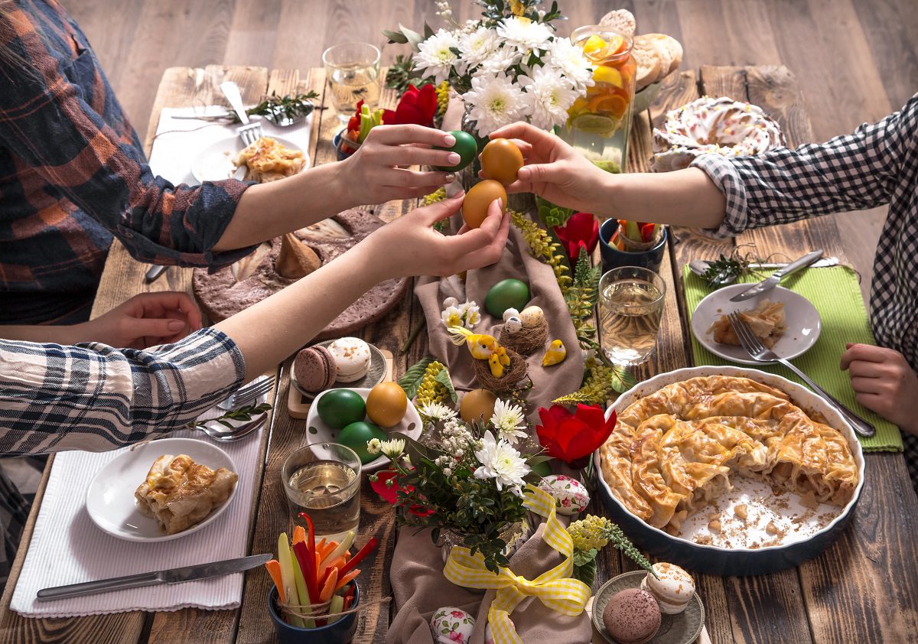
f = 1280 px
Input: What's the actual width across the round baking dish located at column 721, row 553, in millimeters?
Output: roughly 250 millimeters
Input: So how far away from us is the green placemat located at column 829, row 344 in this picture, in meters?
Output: roughly 1.473 meters
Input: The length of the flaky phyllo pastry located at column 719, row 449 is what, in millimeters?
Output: roughly 255 millimeters
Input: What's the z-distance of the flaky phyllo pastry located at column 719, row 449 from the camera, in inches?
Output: roughly 51.6 inches
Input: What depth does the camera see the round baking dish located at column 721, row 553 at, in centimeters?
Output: roughly 123.1 centimeters
